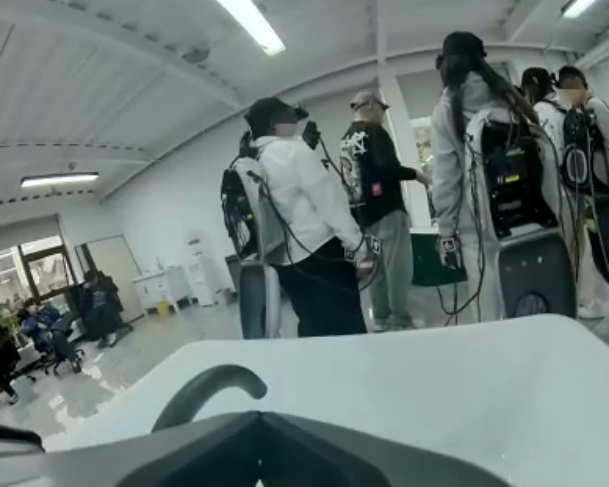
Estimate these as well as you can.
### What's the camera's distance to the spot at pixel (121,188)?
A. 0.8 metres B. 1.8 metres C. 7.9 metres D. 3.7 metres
D

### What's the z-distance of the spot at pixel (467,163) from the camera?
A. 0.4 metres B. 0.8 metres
B

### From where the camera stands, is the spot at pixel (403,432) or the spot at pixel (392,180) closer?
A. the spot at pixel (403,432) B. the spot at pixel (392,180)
A

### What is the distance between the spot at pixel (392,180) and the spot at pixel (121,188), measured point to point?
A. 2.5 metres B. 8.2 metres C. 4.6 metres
C

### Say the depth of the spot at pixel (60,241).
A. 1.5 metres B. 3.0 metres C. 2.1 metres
B

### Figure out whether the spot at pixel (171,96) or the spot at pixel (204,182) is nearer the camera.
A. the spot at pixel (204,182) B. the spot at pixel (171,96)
B

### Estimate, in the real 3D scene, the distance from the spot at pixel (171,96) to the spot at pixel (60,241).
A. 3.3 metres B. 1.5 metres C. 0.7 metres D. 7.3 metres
A

